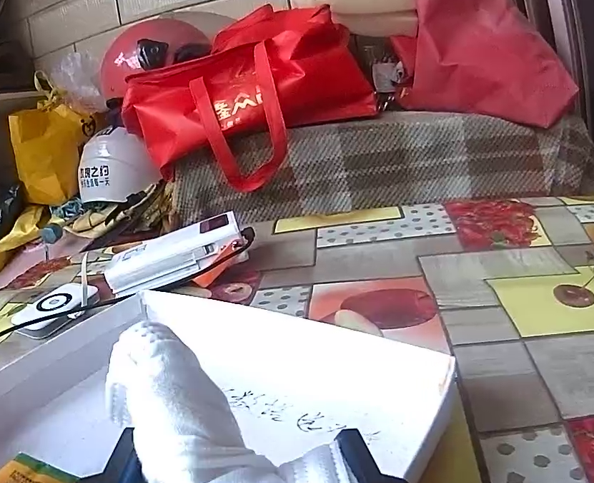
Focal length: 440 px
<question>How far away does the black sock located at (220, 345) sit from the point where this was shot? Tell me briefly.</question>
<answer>The camera can't see the black sock from here.</answer>
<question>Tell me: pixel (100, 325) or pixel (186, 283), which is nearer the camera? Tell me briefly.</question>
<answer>Of pixel (100, 325) and pixel (186, 283), the lower depth value goes to pixel (100, 325).</answer>
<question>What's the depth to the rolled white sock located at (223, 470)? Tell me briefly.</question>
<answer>The rolled white sock located at (223, 470) lies at roughly 8.8 centimeters from the camera.</answer>
